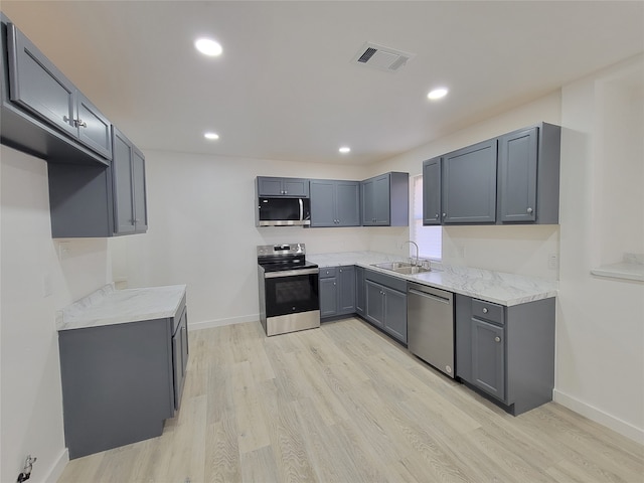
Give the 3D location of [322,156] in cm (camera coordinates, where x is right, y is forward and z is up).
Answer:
(1, 426, 137)

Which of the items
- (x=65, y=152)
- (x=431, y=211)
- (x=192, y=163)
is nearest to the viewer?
(x=65, y=152)

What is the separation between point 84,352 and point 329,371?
80.7 inches

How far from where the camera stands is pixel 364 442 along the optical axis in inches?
73.6

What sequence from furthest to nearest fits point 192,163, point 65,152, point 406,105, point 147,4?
1. point 192,163
2. point 406,105
3. point 65,152
4. point 147,4

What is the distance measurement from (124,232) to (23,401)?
1.14 meters

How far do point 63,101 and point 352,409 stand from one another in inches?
109

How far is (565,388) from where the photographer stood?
2.22 meters

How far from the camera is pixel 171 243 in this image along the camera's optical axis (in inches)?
152

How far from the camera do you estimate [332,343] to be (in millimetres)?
3426

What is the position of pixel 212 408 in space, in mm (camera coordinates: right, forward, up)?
(-934, 2260, -1425)

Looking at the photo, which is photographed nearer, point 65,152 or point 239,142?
point 65,152

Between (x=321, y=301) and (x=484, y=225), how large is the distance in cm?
237

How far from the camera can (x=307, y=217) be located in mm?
4156

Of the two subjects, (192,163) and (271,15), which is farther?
(192,163)

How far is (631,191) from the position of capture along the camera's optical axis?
212 centimetres

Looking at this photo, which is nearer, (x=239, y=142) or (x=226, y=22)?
(x=226, y=22)

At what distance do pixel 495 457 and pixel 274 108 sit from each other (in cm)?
319

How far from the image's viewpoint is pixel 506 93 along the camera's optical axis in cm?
229

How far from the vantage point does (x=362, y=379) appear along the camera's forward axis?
2.62 metres

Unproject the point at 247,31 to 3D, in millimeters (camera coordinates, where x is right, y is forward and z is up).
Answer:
(-428, 1510, 1199)

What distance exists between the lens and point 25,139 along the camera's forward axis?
1357 millimetres

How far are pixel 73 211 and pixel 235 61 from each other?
4.91ft
